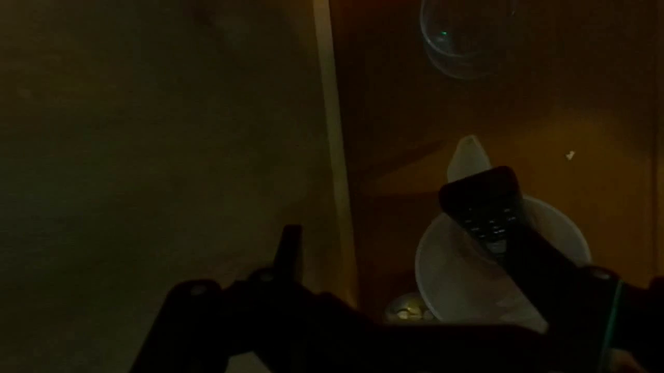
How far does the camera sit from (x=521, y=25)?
0.38 meters

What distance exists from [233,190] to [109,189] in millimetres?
96

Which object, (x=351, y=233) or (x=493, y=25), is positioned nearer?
(x=493, y=25)

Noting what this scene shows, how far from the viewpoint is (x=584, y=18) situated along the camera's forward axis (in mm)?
356

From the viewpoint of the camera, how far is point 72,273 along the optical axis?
19.1 cm

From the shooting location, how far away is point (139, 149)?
224 millimetres

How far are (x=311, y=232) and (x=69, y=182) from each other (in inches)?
9.41

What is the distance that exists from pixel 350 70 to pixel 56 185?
0.34m

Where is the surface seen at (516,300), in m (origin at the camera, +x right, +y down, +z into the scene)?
(0.180, 0.111, 0.377)

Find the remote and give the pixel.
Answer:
(483, 195)

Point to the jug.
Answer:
[441,280]

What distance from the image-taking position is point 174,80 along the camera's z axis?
247 millimetres

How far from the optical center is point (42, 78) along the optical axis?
181 mm

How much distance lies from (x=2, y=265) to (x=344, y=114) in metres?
0.36

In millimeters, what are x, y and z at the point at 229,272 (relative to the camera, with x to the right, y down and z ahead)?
(-79, 63, 287)

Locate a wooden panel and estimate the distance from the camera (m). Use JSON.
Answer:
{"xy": [207, 155], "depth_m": 0.270}

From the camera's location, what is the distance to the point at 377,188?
0.47m

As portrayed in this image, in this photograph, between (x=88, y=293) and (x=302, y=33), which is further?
(x=302, y=33)

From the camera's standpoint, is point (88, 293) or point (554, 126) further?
point (554, 126)

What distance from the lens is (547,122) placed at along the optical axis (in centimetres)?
38.1
